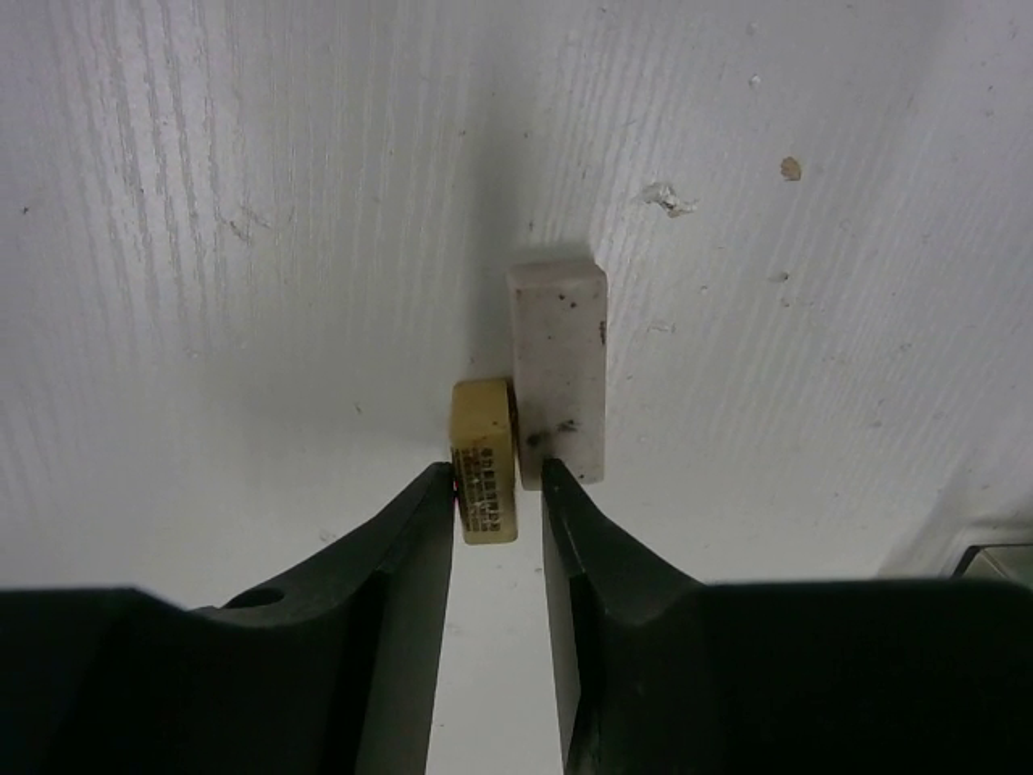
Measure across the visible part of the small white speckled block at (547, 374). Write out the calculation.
Physical size ≈ 2.0 cm
Endpoints: (514, 376), (605, 371)
Apparent size = √((605 − 514)² + (376 − 371)²) = 91 px
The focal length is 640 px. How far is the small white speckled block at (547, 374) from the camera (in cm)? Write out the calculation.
Distance from the camera = focal length × physical size / apparent size = 640 × 2.0 / 91 = 14.1 cm
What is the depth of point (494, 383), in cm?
15.1
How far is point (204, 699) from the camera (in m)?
0.041
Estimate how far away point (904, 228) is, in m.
0.145
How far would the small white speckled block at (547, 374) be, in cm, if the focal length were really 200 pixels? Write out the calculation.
Distance from the camera = focal length × physical size / apparent size = 200 × 2.0 / 91 = 4.4 cm
